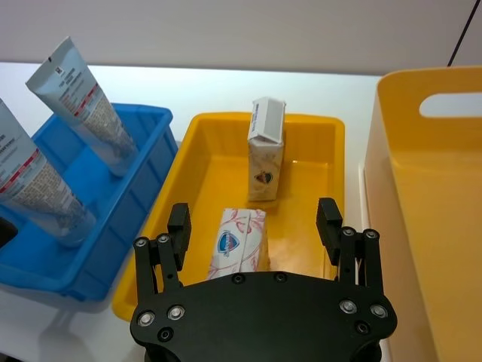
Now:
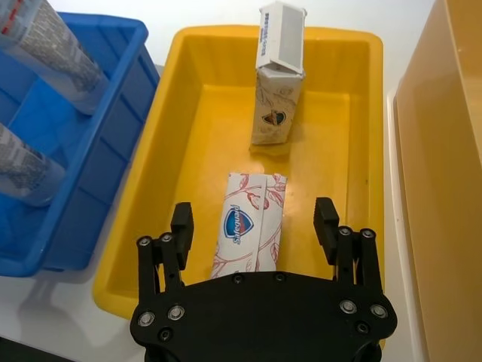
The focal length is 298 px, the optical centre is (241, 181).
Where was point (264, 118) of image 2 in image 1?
[256, 177]
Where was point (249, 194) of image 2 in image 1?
[237, 223]
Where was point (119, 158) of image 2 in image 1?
[141, 209]
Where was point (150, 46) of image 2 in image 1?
[172, 127]
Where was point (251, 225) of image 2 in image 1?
[237, 244]
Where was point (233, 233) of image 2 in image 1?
[224, 249]
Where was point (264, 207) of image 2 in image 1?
[248, 232]
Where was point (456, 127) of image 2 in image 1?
[388, 178]
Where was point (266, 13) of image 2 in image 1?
[257, 104]
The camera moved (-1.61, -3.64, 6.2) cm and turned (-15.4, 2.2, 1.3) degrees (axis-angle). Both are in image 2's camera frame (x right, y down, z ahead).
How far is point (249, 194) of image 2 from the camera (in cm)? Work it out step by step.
Same point in image 1: (237, 223)
Lens distortion: small
Corrected for the turn = (237, 223) rotated by (15.4, -2.2, -1.3) degrees = (226, 143)
Parallax in y = 143 - 194 = -51 px
Pixels from centre = 143 - 181 = -38 px
Depth = (focal length × move down - pixels from centre × move ahead) / parallax = (298 × (-3.64) - (-38) × 6.2) / (-51) = (-1084.72 - (-235.6)) / (-51) = -849.12 / (-51) = 16.6 cm
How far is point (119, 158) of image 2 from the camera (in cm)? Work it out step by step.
Same point in image 1: (141, 209)
Lens distortion: small
Corrected for the turn = (141, 209) rotated by (15.4, -2.2, -1.3) degrees = (127, 131)
Parallax in y = 131 - 158 = -27 px
Pixels from centre = 131 - 181 = -50 px
Depth = (focal length × move down - pixels from centre × move ahead) / parallax = (298 × (-3.64) - (-50) × 6.2) / (-27) = (-1084.72 - (-310)) / (-27) = -774.72 / (-27) = 28.7 cm
